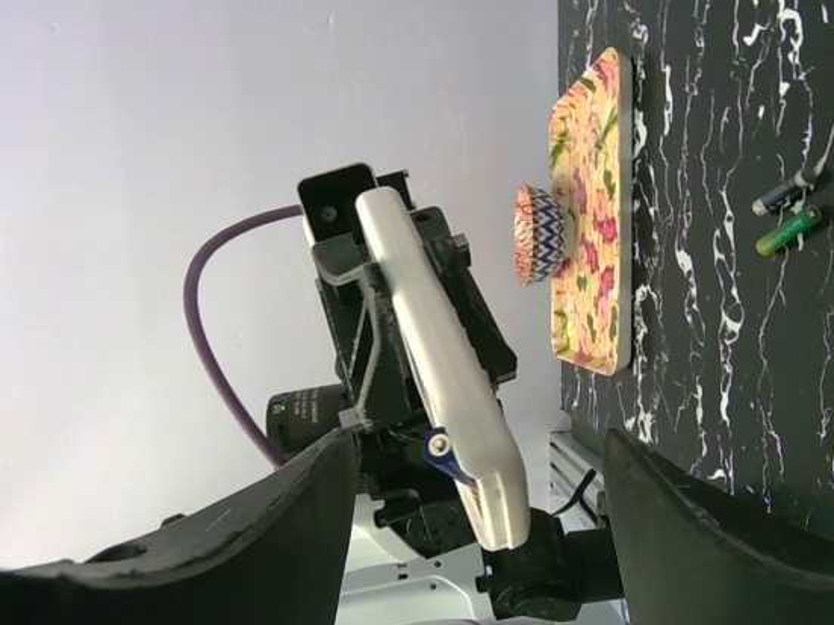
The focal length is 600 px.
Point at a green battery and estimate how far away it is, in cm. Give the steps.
Position in the image: (809, 217)
Edges: (758, 252), (818, 210)
Span in pixels = √((818 - 758)² + (252 - 210)²) = 73 px
Physical span ≈ 4.0 cm
Depth = focal length · physical span / span in pixels = 600 · 4.0 / 73 = 32.9 cm
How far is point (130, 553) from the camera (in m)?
0.074
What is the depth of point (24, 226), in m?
0.693
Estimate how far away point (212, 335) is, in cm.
74.1
